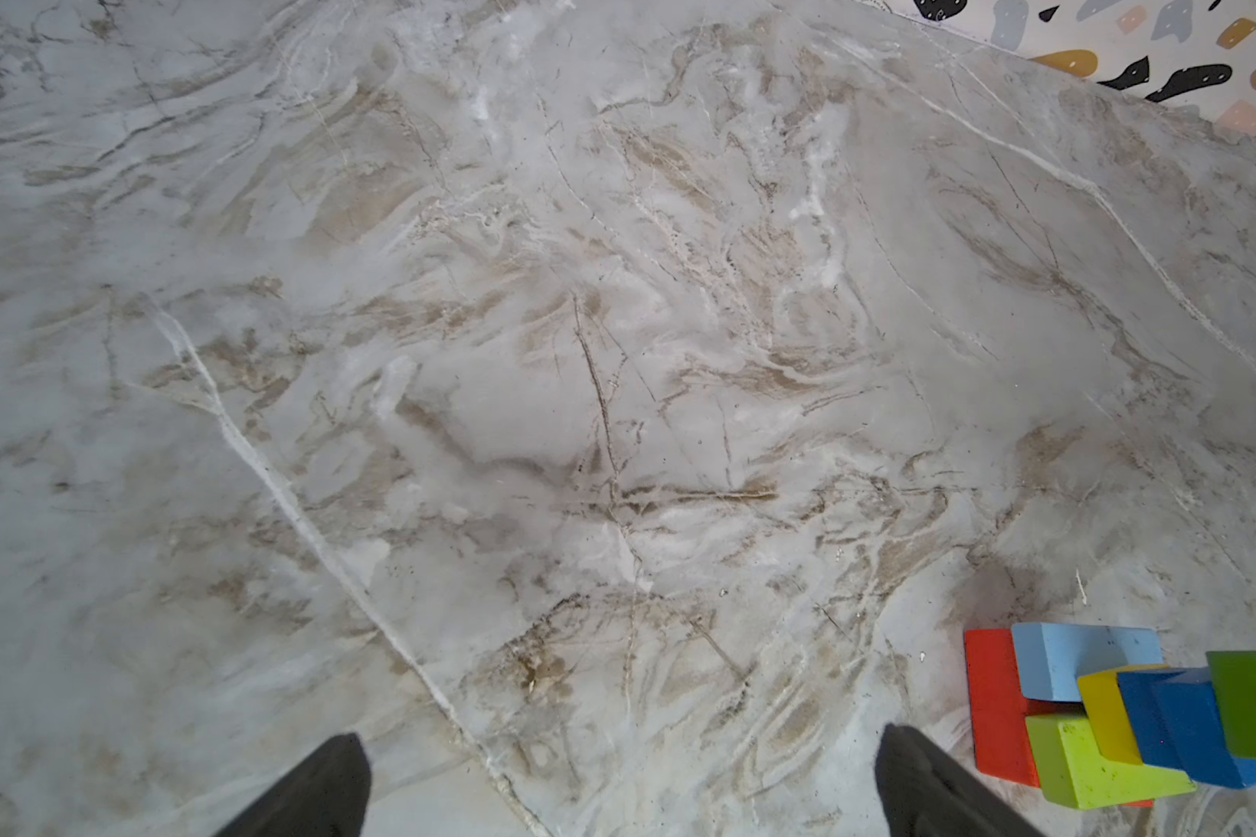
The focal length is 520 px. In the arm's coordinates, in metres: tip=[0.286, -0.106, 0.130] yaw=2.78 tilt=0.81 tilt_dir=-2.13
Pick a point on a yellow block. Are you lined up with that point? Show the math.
Yellow block: at (1082, 780)
Where the gripper would land if lowered vertically: (558, 709)
Error right in the picture ~ 0.199 m
Error up in the picture ~ -0.024 m
Picture right, in the arm's axes = (cos(yaw), sin(yaw)) = (cos(2.78), sin(2.78)) = (-0.935, 0.354)
Picture up, in the arm's axes = (-sin(yaw), cos(yaw)) = (-0.354, -0.935)
Move = error right * picture right + error up * picture up = 0.199 * (-0.935, 0.354) + (-0.024) * (-0.354, -0.935) = (-0.178, 0.093) m
New position = tip + move = (0.286, -0.106) + (-0.178, 0.093) = (0.108, -0.013) m
Distance to move = sqrt((-0.178)**2 + 0.093**2) = 0.201 m
Lined up (within 0.02 m)? 0.201 >= 0.02, so no
